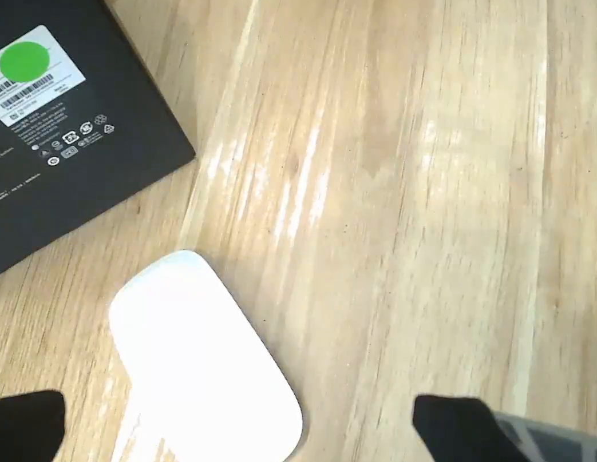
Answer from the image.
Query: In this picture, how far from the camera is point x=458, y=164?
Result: Approximately 27.4 cm.
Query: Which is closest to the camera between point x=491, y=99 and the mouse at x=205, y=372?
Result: The mouse at x=205, y=372 is nearer the lens.
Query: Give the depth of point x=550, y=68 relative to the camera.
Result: Around 28.7 cm.
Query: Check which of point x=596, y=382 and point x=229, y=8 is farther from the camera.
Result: Point x=229, y=8 lies farther out.
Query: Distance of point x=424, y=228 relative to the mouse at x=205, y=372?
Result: About 12.0 cm.
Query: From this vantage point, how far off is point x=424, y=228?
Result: I'd say 26.3 cm.
